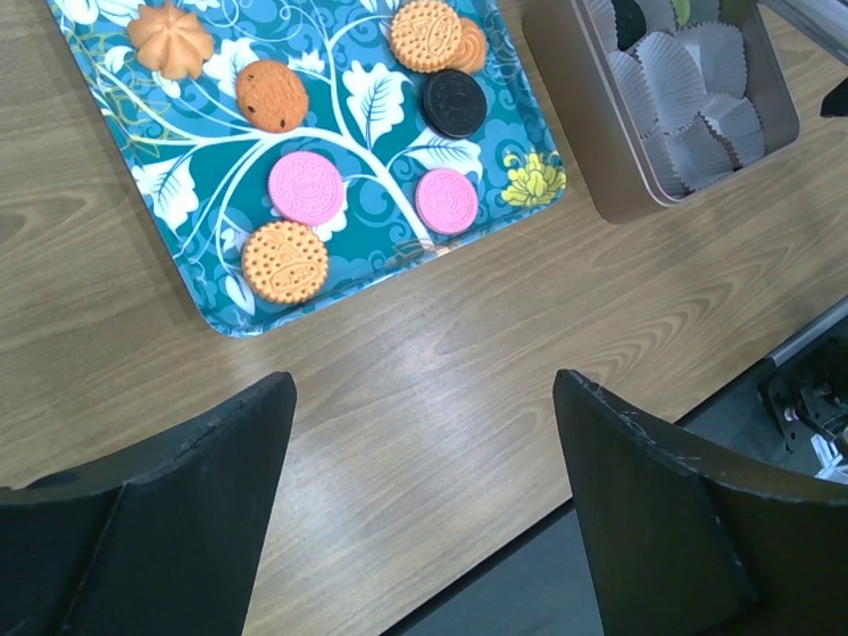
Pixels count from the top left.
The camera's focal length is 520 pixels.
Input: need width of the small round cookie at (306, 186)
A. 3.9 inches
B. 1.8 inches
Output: B
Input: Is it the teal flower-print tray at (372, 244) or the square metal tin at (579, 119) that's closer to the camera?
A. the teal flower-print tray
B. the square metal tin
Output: A
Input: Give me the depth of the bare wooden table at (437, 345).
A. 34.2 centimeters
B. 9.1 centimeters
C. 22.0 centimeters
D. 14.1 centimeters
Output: A
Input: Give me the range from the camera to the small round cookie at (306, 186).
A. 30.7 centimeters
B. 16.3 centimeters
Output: A
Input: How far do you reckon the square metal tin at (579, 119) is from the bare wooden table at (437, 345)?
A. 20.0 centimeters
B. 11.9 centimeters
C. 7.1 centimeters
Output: A
